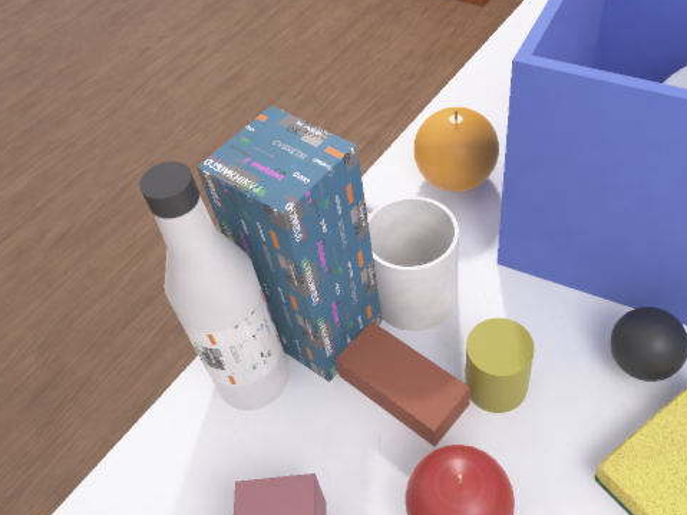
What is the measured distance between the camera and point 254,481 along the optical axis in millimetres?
480

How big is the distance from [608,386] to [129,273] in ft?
4.379

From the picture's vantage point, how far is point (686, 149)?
1.466 ft

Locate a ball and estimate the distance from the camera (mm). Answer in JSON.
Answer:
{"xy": [648, 343], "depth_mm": 507}

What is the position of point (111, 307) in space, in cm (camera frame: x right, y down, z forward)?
(-51.7, 11.3, 162.4)

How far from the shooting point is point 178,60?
2.189m

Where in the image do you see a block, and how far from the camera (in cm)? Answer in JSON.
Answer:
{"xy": [403, 382], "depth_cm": 54.0}

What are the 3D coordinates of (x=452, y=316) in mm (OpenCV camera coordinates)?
(94, 51, 605)

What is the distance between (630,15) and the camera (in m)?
0.662

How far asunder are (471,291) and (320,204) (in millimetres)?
221

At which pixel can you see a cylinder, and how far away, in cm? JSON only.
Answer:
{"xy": [498, 365], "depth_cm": 50.5}

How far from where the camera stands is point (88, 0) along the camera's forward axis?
2.469 m

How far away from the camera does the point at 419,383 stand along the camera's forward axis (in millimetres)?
538

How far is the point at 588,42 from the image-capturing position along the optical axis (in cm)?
65.4

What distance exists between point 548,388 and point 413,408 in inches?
4.43

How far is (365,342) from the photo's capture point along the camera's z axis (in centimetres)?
56.7
